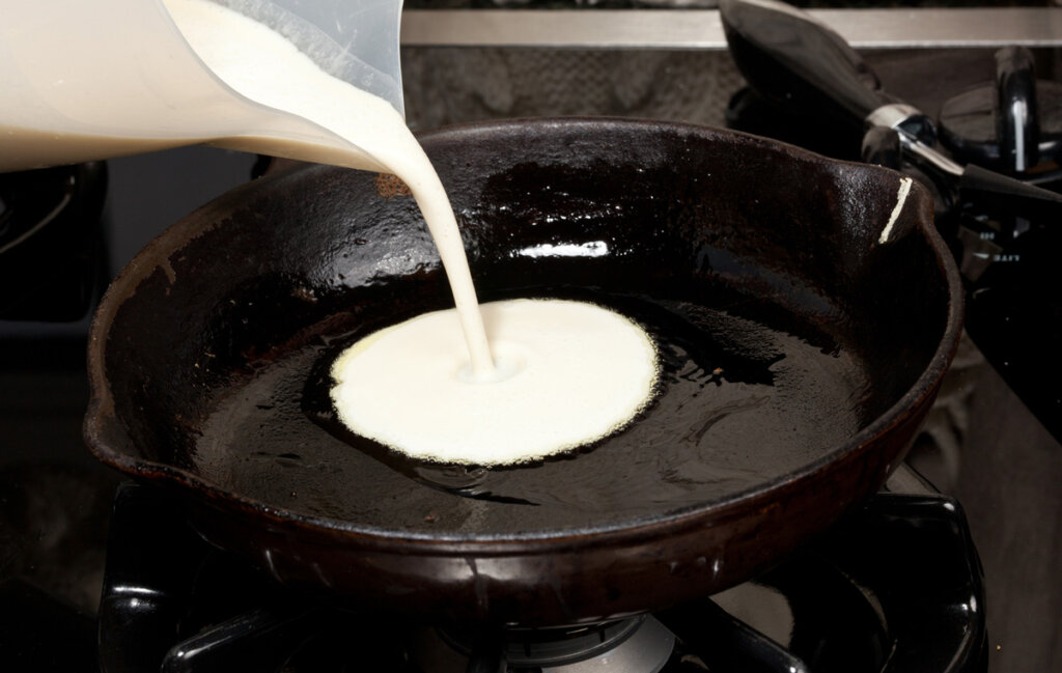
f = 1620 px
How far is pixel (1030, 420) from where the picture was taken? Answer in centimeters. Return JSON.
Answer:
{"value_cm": 50.3}
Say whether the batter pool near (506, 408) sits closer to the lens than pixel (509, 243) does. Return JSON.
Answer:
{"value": true}
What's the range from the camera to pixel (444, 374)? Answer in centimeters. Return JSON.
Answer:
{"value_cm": 53.1}
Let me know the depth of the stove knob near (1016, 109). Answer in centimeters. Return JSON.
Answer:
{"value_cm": 58.3}
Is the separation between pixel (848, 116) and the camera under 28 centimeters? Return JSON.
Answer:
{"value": false}
